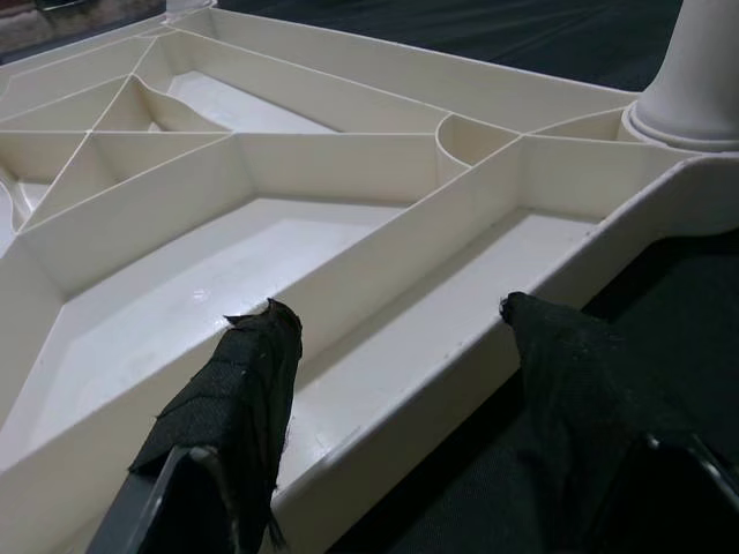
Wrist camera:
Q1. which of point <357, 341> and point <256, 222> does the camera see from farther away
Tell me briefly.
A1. Point <256, 222> is further.

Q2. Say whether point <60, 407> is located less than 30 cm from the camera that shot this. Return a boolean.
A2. true

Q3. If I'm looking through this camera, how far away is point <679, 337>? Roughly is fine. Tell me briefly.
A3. Roughly 14 cm from the viewpoint.

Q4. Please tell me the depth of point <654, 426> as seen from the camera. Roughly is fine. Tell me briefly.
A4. Estimated at 6 cm.

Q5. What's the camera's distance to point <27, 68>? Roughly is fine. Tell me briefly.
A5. Maybe 40 cm.

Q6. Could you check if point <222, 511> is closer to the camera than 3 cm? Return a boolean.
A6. false

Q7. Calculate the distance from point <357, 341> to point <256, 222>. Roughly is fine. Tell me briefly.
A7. Roughly 10 cm.

